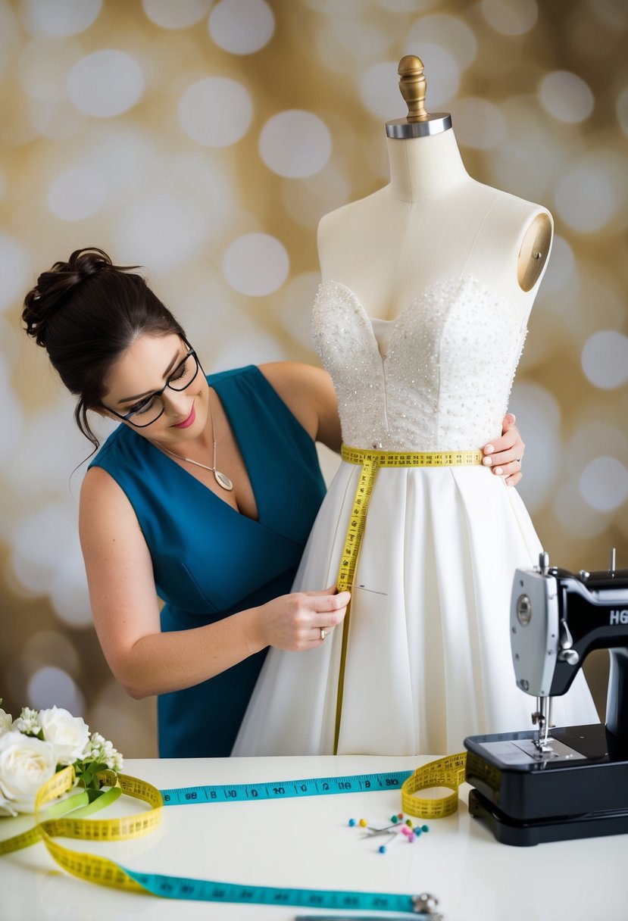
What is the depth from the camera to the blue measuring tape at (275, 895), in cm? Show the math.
Edge pixels: (130, 878), (429, 904)
Physical span parallel to the image plane: about 37.2 cm
Apparent span = sqrt((429 - 130)^2 + (904 - 878)^2) = 300 px
Focal length: about 870 px
Depth = focal length * physical span / apparent span = 870 * 37.2 / 300 = 107.9 cm
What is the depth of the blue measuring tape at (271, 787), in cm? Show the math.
Edge pixels: (163, 798), (405, 780)
Physical span parallel to the image plane: about 37.9 cm
Apparent span = sqrt((405 - 163)^2 + (798 - 780)^2) = 243 px
Depth = focal length * physical span / apparent span = 870 * 37.9 / 243 = 135.7 cm
